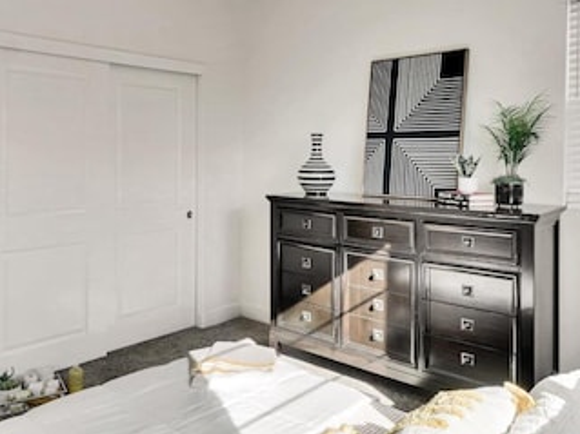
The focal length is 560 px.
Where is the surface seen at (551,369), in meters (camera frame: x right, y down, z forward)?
(1.32, 0.77, 3.19)

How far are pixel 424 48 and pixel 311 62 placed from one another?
0.87 m

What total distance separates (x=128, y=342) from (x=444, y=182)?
7.82ft

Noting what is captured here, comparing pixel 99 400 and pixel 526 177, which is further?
pixel 526 177

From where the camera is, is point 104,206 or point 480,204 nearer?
point 480,204

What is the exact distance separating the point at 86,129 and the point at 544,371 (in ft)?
9.59

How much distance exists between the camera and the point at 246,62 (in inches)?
180

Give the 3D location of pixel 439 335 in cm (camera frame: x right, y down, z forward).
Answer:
(76, 62, 317)

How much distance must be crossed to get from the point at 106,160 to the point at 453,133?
2.22 m

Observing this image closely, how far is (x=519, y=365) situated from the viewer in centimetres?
294

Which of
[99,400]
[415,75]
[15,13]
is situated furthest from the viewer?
[415,75]

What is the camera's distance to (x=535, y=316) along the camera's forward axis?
9.55 feet

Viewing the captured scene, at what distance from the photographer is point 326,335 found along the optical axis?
360 centimetres

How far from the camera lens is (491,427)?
4.31ft

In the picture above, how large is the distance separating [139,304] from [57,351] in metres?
0.72

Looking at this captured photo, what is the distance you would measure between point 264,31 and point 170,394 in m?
3.30

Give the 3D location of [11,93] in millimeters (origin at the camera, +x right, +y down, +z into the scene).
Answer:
(-1644, -732, 3060)

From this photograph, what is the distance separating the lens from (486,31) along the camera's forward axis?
343 cm

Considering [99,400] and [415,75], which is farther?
[415,75]

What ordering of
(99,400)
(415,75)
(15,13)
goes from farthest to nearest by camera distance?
(415,75) > (15,13) > (99,400)

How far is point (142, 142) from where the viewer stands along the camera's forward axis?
12.8 ft

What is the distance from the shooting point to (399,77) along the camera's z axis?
3.74 m

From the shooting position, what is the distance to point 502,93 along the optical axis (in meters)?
3.40
